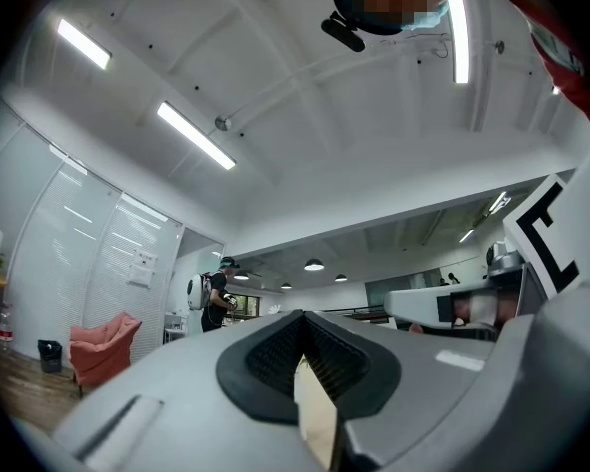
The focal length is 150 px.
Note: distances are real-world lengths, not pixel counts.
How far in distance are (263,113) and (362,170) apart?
189.7 cm

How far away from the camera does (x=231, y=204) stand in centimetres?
342.5

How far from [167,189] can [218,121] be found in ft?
5.481

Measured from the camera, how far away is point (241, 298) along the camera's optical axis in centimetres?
657.0

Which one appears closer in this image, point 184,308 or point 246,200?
point 184,308

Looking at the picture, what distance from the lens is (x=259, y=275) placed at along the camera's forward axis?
6117 mm

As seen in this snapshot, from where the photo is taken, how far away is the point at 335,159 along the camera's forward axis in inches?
106.90

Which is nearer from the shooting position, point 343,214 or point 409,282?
point 343,214

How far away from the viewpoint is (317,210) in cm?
247.0

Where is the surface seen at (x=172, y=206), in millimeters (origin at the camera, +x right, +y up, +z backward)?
(-2137, 521, -2223)

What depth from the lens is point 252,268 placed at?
6.144m

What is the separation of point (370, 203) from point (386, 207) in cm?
24.0

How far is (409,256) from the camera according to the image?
5.944 metres

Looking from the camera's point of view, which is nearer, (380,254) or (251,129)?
(251,129)

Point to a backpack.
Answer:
[196,292]

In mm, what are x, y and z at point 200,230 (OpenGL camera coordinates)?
(-1792, 109, -2622)

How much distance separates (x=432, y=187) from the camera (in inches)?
63.79

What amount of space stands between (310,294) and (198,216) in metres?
6.301
